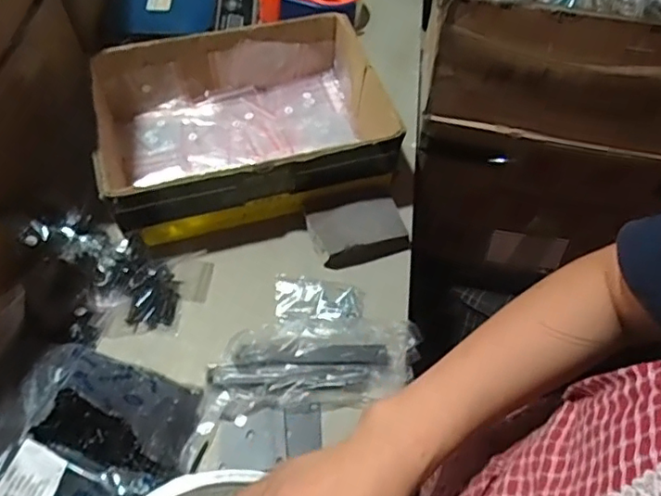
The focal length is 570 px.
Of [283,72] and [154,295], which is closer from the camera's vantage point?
[154,295]

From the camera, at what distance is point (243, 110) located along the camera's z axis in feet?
2.31

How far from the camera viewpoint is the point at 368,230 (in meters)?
0.61

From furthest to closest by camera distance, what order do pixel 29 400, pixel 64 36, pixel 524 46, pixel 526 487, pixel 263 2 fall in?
1. pixel 263 2
2. pixel 64 36
3. pixel 524 46
4. pixel 29 400
5. pixel 526 487

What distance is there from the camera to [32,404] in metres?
0.46

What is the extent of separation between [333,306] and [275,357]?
8.4cm

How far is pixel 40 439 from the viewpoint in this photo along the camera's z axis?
1.440 ft

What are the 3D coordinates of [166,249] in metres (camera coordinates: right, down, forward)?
(-0.175, 0.002, 0.602)

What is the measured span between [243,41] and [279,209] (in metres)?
0.21

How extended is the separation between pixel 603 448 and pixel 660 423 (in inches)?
1.44

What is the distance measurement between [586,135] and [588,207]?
4.66 inches

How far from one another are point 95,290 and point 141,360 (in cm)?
8.4

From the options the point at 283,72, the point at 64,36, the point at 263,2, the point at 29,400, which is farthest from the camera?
the point at 263,2

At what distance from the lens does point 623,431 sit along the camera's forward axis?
263 mm

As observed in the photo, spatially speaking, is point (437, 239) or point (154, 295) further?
point (437, 239)

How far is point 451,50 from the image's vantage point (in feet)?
1.94

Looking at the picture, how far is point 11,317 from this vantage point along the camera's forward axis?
0.48 meters

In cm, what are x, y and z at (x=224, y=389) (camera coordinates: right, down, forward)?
(-9.6, 12.9, 51.6)

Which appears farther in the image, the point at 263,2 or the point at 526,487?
the point at 263,2

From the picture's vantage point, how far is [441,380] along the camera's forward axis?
40.8cm

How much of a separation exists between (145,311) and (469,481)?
13.32 inches

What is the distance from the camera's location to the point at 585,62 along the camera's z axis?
569 mm

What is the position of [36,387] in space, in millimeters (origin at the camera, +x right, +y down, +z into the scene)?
(-245, 117, 471)
